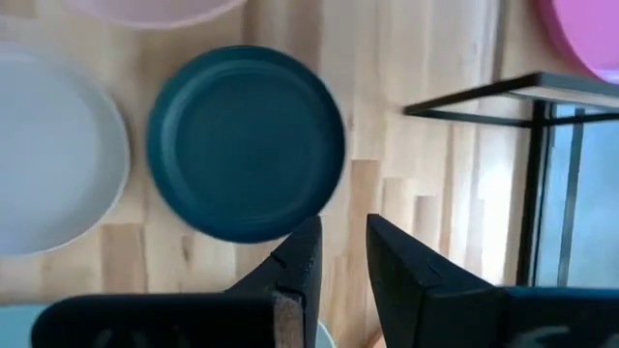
The approach depth from the fingertips to the off-white plate @ x=63, y=131 is about 7.6 in.
Along where the gripper points, the separation between its tips and the smooth matte top plate @ x=246, y=129 is 9.3 in.
To be in line with the smooth matte top plate @ x=246, y=129, the fingertips should slide 3.4 in left.
Measured against the claw, the off-white plate @ x=63, y=131 lies left.
